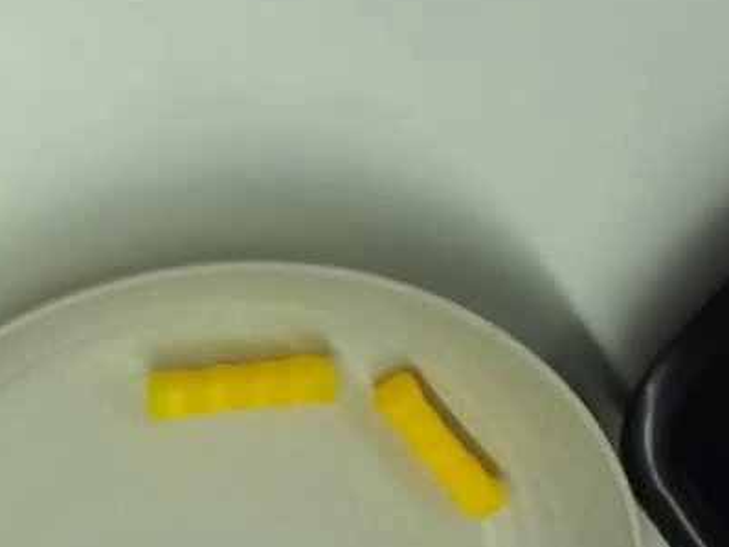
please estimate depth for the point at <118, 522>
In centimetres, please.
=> 38.3 cm
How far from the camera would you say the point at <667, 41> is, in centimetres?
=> 38.8 cm
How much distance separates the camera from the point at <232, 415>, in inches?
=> 15.0 in
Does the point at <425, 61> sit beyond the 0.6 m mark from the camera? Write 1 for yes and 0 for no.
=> 0
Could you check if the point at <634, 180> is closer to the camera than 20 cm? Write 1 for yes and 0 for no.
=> 0
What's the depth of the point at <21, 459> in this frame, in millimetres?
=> 369 mm
